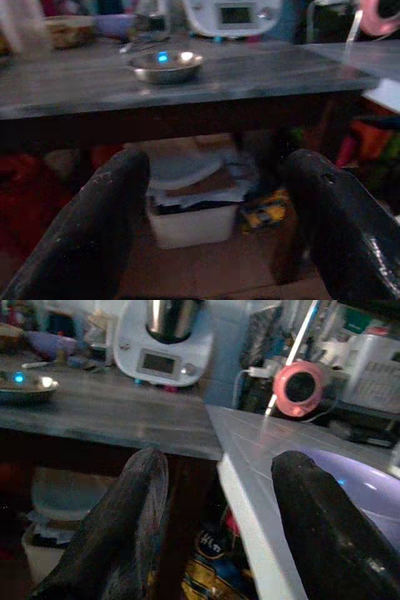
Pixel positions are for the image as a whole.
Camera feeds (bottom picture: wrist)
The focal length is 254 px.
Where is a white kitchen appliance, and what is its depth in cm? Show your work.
Position in the image: (164, 344)
Opposite edges: (113, 343), (212, 343)
Size in pixels = 212 - 113 = 99 px
Physical size ≈ 28.0 cm
Distance = focal length × physical size / size in pixels = 254 × 28.0 / 99 = 71.8 cm
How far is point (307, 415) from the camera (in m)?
0.732
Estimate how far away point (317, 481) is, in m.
0.072
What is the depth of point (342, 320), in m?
0.862
